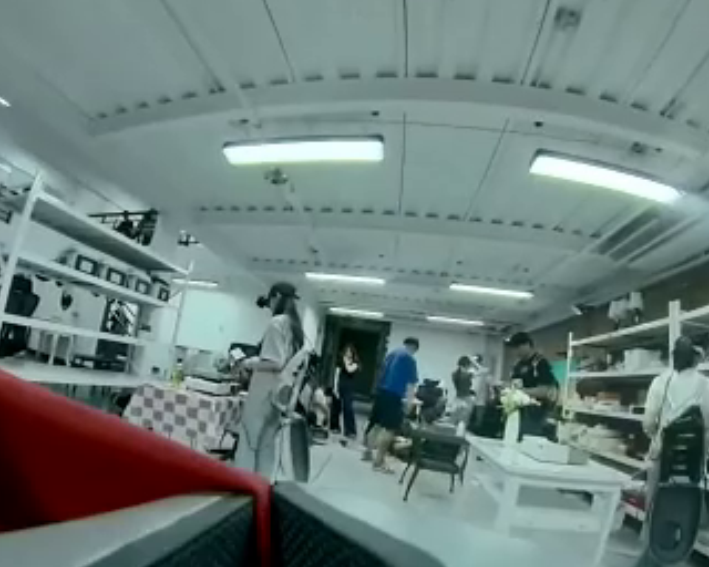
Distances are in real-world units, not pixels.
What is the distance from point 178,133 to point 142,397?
234.2cm

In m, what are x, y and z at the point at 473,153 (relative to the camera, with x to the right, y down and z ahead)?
(1.028, -1.089, 2.838)

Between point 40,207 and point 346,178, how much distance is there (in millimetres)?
2744

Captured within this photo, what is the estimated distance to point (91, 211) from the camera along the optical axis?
6.87 meters

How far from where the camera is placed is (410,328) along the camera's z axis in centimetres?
549.8

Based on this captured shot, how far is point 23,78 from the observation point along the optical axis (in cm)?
167.8

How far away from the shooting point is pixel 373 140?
224.6cm

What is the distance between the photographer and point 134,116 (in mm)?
2300

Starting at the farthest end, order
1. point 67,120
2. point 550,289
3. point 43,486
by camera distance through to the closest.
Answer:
point 550,289
point 67,120
point 43,486

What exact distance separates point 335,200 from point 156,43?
2444 millimetres

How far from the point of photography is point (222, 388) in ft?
6.86

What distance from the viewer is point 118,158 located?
9.581ft

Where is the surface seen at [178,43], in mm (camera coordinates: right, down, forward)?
(-1052, -1633, 1768)

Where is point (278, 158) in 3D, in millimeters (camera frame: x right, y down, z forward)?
(-550, -967, 2456)

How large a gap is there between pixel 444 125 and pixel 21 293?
14.449 ft

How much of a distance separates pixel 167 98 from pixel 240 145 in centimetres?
76.0

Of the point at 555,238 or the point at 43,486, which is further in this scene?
the point at 555,238

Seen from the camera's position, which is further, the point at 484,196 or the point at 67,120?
the point at 484,196

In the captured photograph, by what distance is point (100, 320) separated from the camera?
476.6cm

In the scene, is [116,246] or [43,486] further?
[116,246]

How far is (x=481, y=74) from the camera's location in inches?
80.08

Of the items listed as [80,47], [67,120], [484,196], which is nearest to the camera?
[80,47]

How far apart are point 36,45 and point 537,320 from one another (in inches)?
258.94
